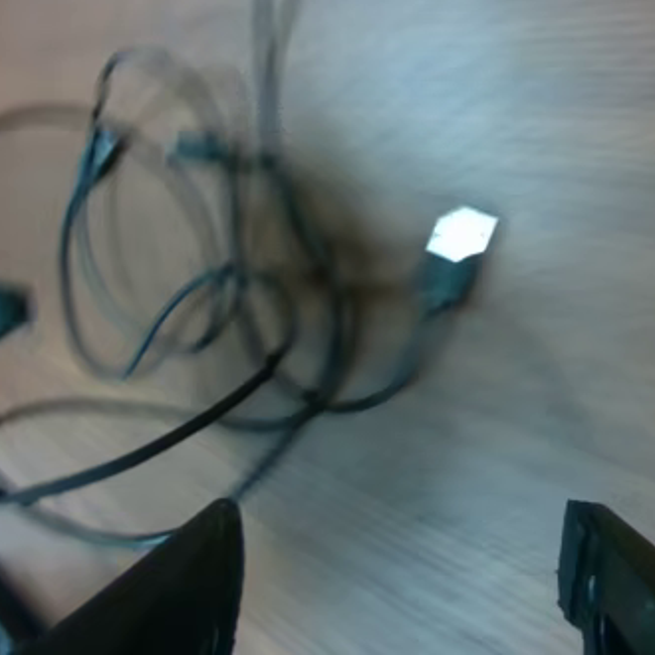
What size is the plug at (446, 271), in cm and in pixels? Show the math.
True size ≈ 3.7 cm
Endpoints: (431, 313), (471, 209)
Size in the image = √((471 − 431)² + (313 − 209)²) = 111 px
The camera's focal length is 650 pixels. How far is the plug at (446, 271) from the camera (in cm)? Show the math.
Distance = focal length × true size / size in the image = 650 × 3.7 / 111 = 21.7 cm
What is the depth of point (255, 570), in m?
0.294
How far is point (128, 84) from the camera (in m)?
0.329
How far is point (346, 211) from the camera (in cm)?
23.7
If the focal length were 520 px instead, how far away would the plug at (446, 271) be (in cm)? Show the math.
Distance = focal length × true size / size in the image = 520 × 3.7 / 111 = 17.3 cm
